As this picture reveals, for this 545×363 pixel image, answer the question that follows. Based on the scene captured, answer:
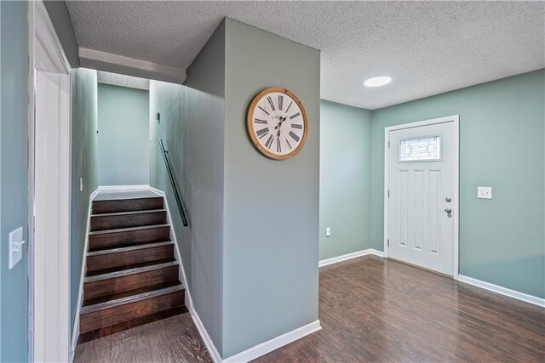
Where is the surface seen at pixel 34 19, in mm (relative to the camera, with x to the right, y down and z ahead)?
(-930, -635, 1038)

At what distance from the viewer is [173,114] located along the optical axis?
3377 millimetres

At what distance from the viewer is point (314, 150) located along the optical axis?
2211 mm

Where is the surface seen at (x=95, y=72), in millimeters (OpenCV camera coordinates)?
(-2591, -1598, 3896)

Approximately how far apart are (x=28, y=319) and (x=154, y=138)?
4.01 meters

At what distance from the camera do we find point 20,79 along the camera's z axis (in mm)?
894

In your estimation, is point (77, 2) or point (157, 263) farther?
point (157, 263)

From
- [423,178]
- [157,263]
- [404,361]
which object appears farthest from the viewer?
[423,178]

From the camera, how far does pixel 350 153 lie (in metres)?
4.04

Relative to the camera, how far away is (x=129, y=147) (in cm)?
536

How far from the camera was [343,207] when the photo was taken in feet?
13.0

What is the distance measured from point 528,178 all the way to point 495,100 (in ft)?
2.94

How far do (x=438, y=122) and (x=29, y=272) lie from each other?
4.02 meters

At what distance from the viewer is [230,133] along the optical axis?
179cm

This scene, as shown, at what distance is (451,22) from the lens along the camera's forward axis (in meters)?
1.80

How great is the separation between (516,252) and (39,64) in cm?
427

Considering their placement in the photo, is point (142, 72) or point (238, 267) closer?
point (238, 267)

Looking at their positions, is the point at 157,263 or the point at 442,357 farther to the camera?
the point at 157,263

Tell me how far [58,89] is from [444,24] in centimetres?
256

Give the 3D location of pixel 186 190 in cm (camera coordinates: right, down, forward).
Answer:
(-88, 9, 273)

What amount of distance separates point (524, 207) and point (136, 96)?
628cm

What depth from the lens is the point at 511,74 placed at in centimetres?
274

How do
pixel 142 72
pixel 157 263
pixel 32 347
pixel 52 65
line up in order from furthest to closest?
pixel 157 263 > pixel 142 72 > pixel 52 65 > pixel 32 347
